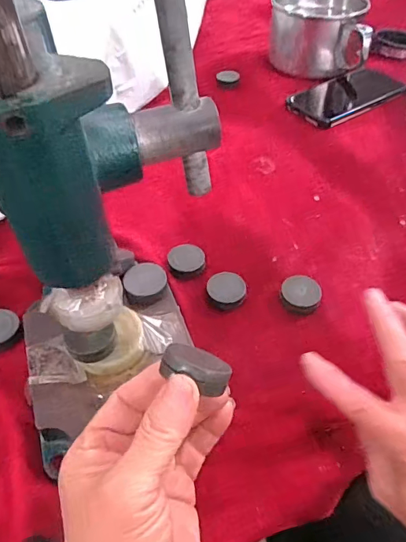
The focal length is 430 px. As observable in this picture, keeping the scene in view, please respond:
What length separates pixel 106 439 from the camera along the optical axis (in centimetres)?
21.0

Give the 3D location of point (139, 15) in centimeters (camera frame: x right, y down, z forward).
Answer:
(-8.6, -34.5, 58.9)

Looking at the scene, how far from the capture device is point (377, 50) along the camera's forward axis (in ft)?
2.298

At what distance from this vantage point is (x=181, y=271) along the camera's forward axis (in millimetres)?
378

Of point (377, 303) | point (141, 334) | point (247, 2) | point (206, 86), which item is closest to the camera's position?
point (377, 303)

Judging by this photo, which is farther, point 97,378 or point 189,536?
point 97,378

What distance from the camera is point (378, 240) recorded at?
41.2cm

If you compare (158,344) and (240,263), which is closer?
(158,344)

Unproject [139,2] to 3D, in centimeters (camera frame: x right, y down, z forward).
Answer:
(-8.8, -37.4, 60.7)

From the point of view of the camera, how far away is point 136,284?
1.061 ft

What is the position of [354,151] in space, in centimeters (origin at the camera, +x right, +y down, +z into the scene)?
(18.5, -14.6, 52.5)

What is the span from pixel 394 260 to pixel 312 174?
0.147 m

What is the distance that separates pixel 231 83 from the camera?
24.32 inches

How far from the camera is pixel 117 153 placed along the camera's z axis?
20.3cm

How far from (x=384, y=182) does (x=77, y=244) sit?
0.381 metres

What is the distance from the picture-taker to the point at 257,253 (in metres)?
0.401

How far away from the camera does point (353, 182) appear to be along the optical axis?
48.1 cm

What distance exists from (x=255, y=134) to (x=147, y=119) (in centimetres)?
35.3

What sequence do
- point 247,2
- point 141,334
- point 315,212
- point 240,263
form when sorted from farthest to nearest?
point 247,2 > point 315,212 > point 240,263 > point 141,334

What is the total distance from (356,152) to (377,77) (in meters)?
0.277

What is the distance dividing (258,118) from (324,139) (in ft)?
0.298

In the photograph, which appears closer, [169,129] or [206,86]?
[169,129]

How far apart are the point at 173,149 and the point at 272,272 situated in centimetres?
19.4
